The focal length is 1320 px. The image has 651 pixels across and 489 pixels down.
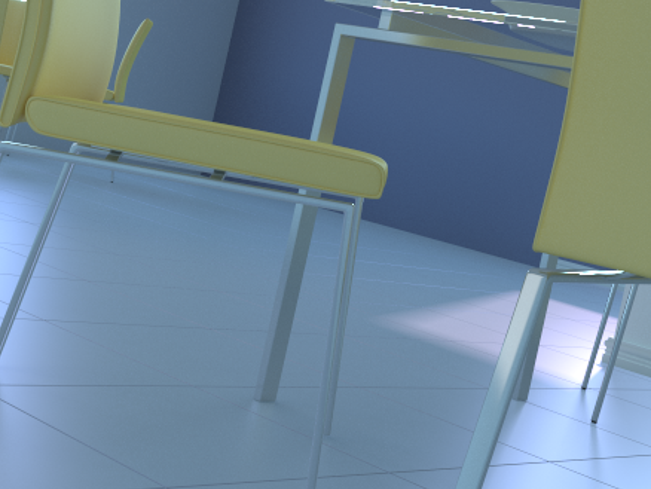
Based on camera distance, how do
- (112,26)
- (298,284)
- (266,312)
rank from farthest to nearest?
1. (266,312)
2. (298,284)
3. (112,26)

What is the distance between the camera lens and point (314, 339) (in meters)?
2.58

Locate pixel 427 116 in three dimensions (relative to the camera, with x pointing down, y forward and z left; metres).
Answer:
(-0.64, 6.51, -0.51)

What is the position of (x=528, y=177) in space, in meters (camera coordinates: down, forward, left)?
(-0.31, 6.05, -0.94)

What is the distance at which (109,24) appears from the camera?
1707 millimetres

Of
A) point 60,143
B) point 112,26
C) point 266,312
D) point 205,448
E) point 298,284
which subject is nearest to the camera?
point 205,448

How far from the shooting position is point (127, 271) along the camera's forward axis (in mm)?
2989

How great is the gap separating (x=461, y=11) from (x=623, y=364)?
64.3 inches

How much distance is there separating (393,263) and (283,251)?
0.55 meters

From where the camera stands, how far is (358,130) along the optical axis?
22.4 ft

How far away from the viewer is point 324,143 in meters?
1.71

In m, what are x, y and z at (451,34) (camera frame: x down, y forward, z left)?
(-0.31, 1.90, -0.18)

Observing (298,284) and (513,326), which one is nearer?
(513,326)

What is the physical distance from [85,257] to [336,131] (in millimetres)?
3966

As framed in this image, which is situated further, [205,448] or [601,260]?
[205,448]

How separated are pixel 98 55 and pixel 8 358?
1.49ft

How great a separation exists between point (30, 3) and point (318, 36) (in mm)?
5760

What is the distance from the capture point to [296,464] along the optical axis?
5.29 ft

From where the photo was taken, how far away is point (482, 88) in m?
6.28

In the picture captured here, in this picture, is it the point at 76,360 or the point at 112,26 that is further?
the point at 76,360

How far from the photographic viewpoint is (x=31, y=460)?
1.41m

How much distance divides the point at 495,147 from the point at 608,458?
168 inches

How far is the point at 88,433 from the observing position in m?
1.56
